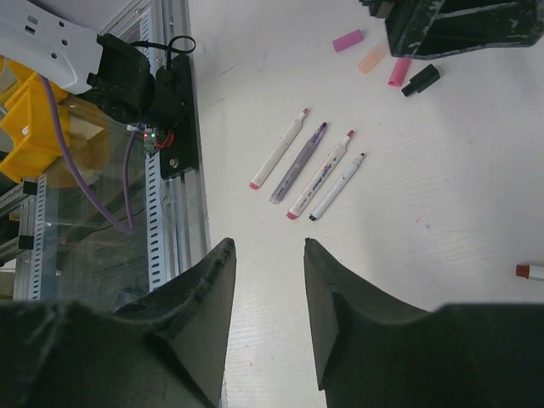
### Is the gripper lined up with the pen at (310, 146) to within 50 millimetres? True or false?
false

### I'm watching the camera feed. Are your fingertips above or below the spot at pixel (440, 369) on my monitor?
above

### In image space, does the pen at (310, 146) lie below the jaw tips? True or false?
false

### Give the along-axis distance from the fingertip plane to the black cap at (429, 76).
202 millimetres

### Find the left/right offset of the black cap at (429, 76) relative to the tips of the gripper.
right by 144 millimetres

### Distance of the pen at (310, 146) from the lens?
358 millimetres

